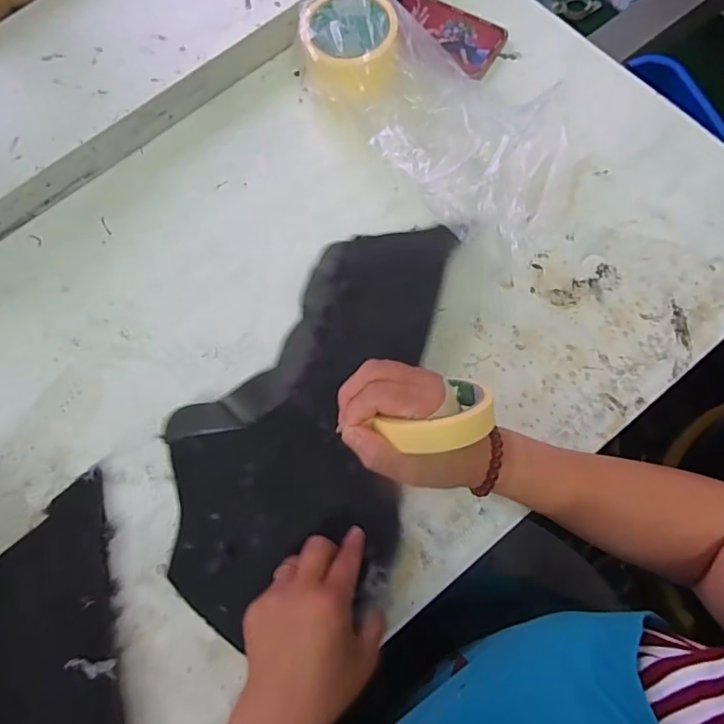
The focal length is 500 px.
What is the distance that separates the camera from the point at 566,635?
0.290 meters

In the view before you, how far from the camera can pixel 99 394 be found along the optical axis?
0.484 metres

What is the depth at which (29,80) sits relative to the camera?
0.553 m

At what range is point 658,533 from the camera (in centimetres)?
34.7

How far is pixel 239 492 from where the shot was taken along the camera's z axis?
42.3cm

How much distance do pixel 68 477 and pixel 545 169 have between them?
0.523 meters

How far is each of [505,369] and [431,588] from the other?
0.198m

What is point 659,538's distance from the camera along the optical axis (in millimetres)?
346

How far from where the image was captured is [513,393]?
44.9 cm

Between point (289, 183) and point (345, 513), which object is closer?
point (345, 513)

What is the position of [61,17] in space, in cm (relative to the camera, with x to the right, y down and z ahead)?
(-33.5, -38.4, 57.5)

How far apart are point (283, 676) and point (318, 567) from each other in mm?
71

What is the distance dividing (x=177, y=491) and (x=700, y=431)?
813 mm

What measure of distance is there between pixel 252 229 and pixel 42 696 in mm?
434

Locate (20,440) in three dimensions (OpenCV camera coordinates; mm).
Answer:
(-320, 73, 475)

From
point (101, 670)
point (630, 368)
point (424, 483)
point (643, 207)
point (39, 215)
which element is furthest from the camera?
point (39, 215)

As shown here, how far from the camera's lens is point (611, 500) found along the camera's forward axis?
35.7cm

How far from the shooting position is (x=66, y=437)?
473 mm

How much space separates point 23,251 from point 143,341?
17.2 cm

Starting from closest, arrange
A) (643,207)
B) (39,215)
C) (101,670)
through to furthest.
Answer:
(101,670), (643,207), (39,215)

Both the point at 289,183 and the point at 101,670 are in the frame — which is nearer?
the point at 101,670

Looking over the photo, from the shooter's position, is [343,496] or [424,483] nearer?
[424,483]

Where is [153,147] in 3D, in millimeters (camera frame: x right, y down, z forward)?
(-228, -235, 560)
